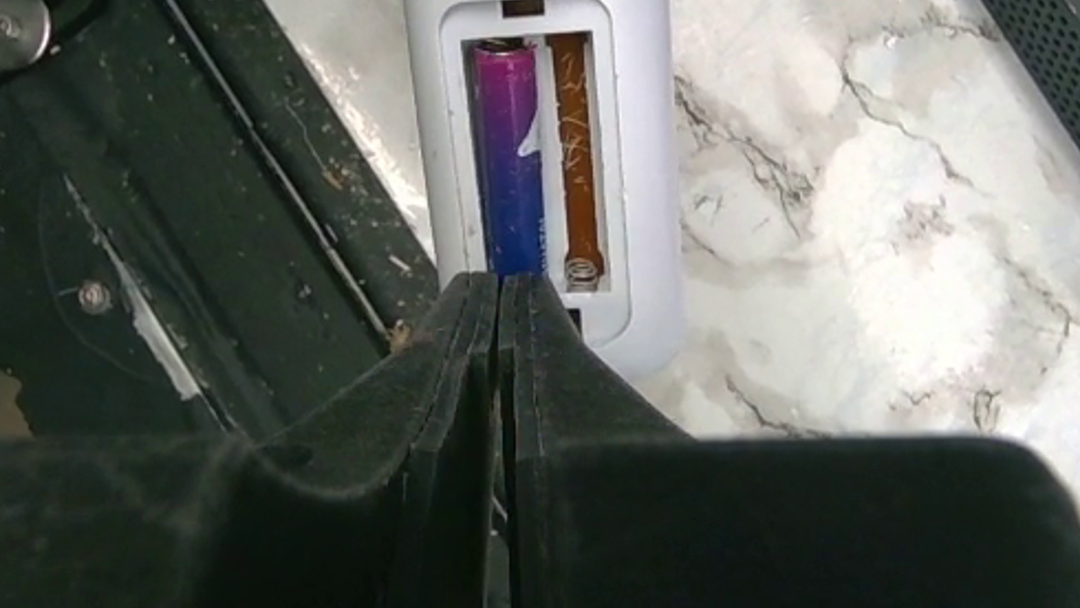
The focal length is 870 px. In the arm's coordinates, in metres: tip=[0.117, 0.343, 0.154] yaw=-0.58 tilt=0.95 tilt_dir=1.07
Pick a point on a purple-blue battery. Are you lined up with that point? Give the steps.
Purple-blue battery: pixel (503, 64)
Going straight down, the gripper lands at: (568, 269)
Error right in the image ≈ 0.003 m
Error up in the image ≈ 0.037 m
Image right, in the arm's axes = (cos(yaw), sin(yaw)) = (cos(-0.58), sin(-0.58)) = (0.836, -0.548)
Image up, in the arm's axes = (-sin(yaw), cos(yaw)) = (0.548, 0.836)
Move = error right × image right + error up × image up = 0.003 × (0.836, -0.548) + 0.037 × (0.548, 0.836) = (0.023, 0.029) m
Goal = tip + move = (0.117, 0.343) + (0.023, 0.029) = (0.140, 0.372) m
Distance to move = √(0.023² + 0.029²) = 0.037 m
Lined up (within 0.02 m)? 0.037 ≥ 0.02, so no
